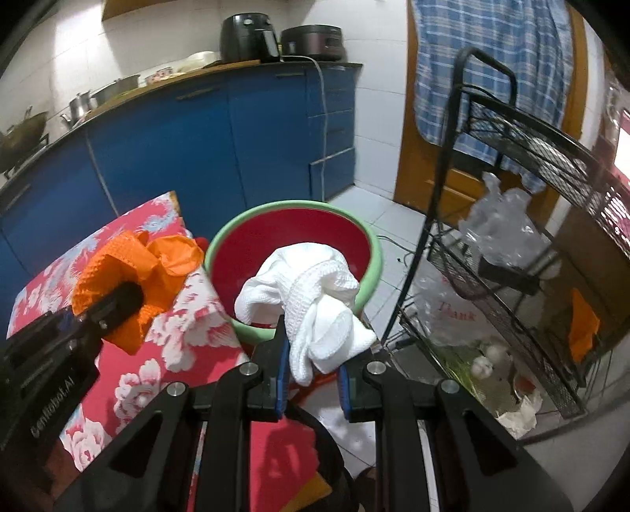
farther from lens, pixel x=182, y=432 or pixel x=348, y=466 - pixel x=348, y=466
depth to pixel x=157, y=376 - 17 cm
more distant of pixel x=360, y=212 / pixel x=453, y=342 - pixel x=360, y=212
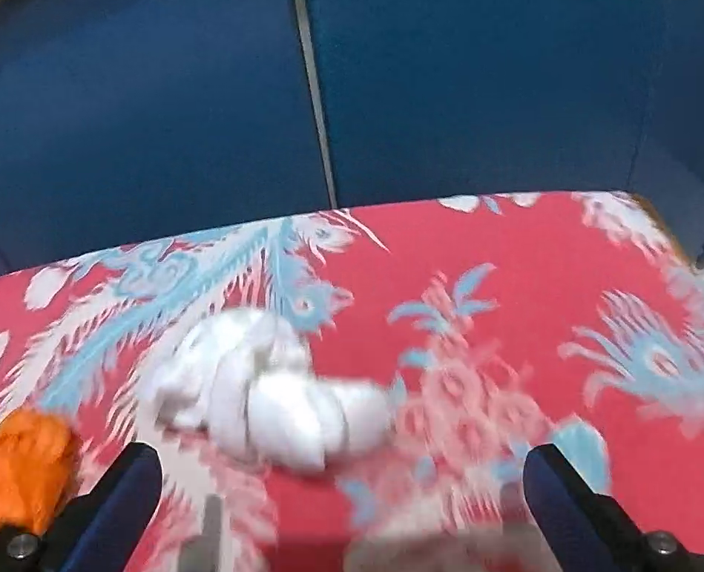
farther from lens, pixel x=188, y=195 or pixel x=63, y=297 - pixel x=188, y=195
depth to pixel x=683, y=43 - 44 cm
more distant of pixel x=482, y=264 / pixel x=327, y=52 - pixel x=327, y=52
